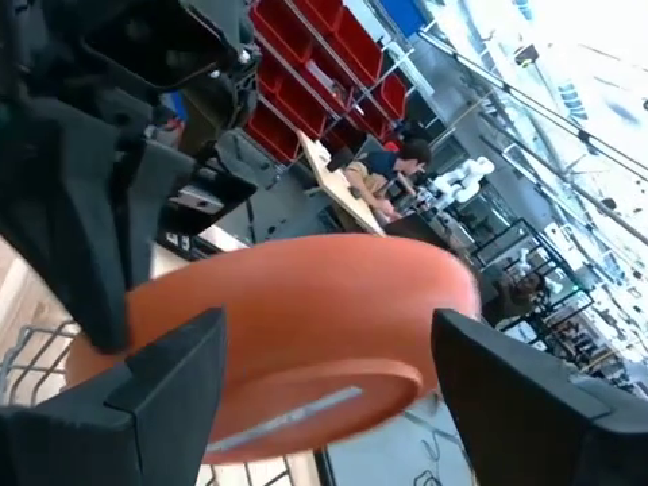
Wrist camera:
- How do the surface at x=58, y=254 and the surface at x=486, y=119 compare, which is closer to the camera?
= surface at x=58, y=254
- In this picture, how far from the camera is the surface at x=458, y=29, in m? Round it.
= 5.0
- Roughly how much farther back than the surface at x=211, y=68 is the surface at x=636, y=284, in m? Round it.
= 4.5
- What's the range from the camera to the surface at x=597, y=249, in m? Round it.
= 5.0
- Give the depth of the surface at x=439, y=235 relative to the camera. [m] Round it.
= 2.9
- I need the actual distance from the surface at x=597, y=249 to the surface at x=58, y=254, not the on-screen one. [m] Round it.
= 5.7
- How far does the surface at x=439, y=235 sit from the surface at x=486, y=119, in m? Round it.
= 3.2
